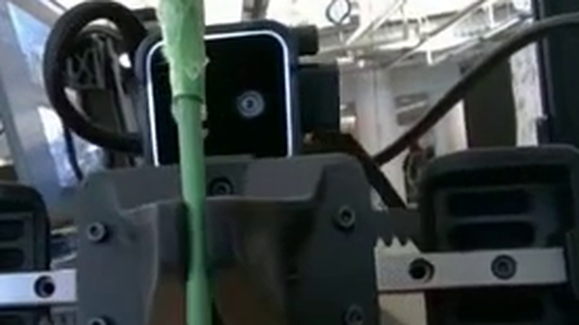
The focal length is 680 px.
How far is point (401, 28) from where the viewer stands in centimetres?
511.2

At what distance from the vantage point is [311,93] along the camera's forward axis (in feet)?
0.713

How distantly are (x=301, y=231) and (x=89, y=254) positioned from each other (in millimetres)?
52

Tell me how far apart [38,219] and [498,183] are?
0.126 meters

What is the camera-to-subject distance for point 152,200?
163 mm

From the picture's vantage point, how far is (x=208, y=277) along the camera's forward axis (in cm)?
11.0

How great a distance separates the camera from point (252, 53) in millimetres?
210

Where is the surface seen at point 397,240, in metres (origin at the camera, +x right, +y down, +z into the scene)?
(0.028, 0.021, 0.190)

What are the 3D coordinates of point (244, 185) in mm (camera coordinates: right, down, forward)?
(-11, 6, 168)

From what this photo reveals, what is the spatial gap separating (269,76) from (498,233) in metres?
0.077

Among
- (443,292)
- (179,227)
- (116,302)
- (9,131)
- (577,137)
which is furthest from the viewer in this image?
(9,131)

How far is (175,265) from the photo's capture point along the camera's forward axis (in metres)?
0.113

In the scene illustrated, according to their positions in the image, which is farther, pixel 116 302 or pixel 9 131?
pixel 9 131

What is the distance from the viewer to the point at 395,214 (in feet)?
0.624

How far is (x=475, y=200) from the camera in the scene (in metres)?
0.194

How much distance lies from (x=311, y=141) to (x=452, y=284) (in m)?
0.063

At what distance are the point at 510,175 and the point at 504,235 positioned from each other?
1.6 cm

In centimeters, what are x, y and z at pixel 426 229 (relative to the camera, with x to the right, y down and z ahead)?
(3.5, 1.8, 19.1)

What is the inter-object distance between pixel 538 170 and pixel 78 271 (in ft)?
0.393

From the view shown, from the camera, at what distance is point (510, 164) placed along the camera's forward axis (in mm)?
189

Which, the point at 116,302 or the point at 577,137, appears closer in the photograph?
the point at 116,302

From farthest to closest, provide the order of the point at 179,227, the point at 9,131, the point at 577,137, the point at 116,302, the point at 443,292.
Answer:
the point at 9,131, the point at 577,137, the point at 443,292, the point at 116,302, the point at 179,227

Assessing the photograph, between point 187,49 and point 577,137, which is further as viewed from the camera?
point 577,137
